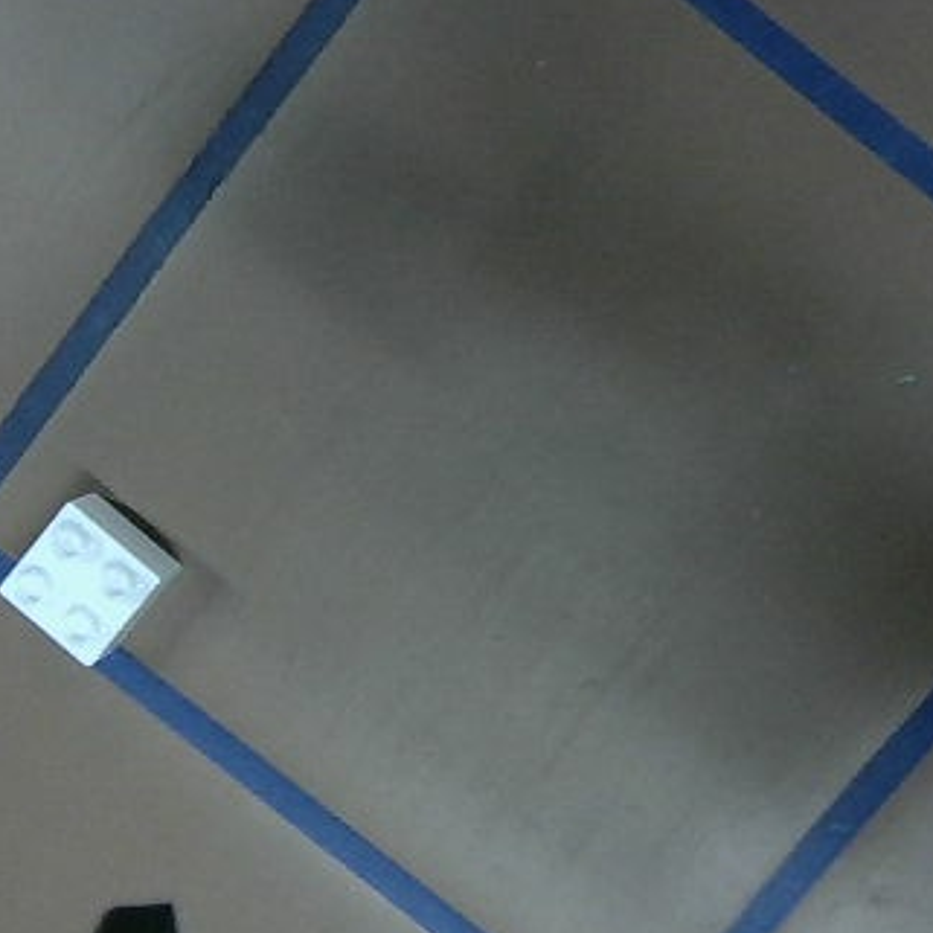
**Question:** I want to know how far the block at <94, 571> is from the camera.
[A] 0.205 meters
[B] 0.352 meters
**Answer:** B

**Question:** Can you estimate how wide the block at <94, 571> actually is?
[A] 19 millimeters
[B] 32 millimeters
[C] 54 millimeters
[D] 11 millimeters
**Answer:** B

